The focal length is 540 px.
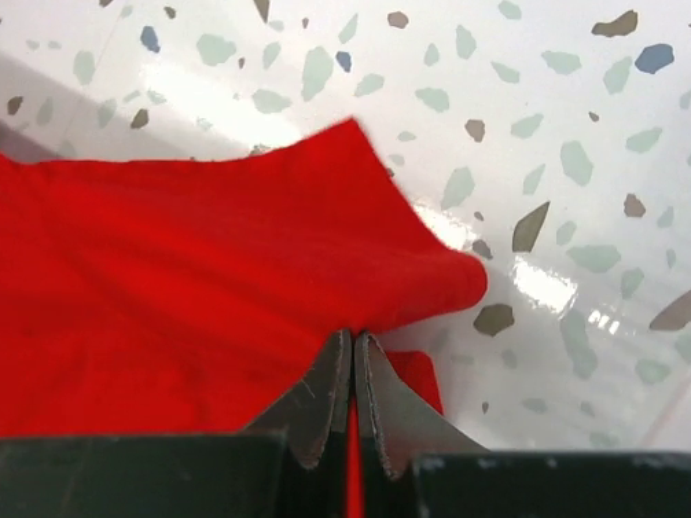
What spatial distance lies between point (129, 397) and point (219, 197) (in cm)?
11.6

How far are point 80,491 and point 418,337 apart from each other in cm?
23.4

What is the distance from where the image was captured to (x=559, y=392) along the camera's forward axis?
0.244 m

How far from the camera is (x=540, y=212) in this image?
0.247 m

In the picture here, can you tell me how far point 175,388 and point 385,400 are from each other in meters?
0.208

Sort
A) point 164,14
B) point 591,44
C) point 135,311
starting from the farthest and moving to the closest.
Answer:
point 164,14
point 135,311
point 591,44

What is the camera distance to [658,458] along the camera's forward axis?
3.2 centimetres

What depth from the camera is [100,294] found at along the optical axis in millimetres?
278

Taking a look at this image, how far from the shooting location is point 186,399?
0.273 meters

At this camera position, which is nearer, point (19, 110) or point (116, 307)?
point (116, 307)

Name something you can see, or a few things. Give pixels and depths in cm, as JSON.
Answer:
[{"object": "red cloth", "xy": [155, 272], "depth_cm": 25.6}]

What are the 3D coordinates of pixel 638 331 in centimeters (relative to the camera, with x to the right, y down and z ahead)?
(13.1, 3.3, 23.7)

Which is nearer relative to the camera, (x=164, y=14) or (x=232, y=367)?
(x=232, y=367)

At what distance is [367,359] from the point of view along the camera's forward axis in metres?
0.118

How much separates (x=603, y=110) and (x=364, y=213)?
0.118 m

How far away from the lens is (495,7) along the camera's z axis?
25.3 centimetres

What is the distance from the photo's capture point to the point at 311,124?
273 mm

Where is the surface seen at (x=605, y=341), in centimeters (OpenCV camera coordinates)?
(11.8, 3.7, 24.0)
